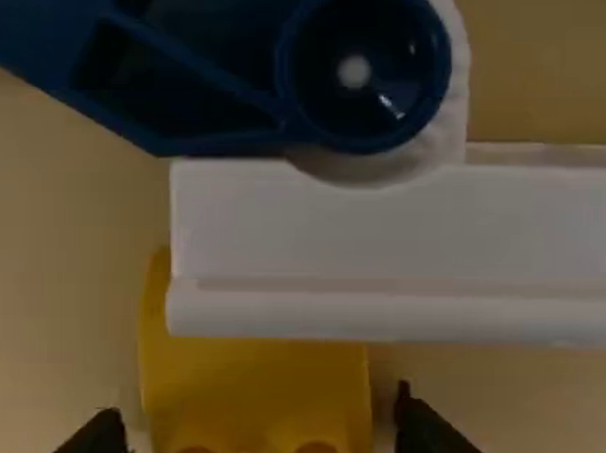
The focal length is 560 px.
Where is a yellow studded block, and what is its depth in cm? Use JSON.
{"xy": [261, 432], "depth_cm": 7.7}
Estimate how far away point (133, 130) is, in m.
0.05
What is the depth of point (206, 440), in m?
0.08
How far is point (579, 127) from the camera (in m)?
0.08
